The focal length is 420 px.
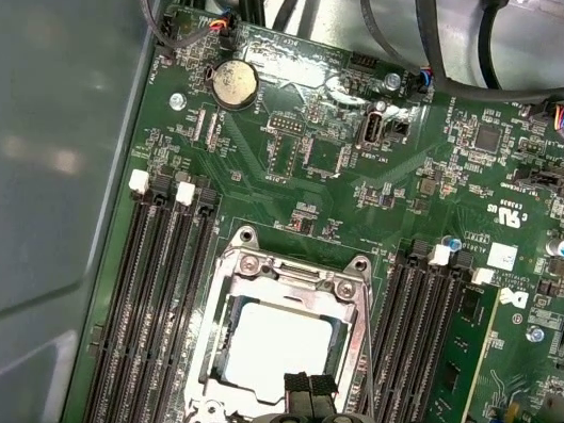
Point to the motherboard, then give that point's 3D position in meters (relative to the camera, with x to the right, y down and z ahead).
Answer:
(293,126), at (0.005, -0.040, 0.199)

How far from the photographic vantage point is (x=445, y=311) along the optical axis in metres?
0.197

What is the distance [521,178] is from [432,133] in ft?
0.158

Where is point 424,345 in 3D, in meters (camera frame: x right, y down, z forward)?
(0.068, 0.064, 0.198)

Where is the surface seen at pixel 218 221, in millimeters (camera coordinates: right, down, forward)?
(-30, 5, 198)

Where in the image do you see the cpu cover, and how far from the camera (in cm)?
[293, 280], 19.2 cm

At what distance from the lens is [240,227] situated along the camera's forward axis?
19.7cm

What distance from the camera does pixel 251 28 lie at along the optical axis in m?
0.199

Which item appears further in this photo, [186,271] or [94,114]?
[186,271]

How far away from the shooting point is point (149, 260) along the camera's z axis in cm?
19.3

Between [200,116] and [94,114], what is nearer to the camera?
[94,114]

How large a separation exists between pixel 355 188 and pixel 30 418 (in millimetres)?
177

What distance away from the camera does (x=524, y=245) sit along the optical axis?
203mm

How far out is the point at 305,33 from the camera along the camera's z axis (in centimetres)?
21.5

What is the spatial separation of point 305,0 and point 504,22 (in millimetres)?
103

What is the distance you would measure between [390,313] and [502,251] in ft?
0.206

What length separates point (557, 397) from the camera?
175 millimetres

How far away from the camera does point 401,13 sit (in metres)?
0.216
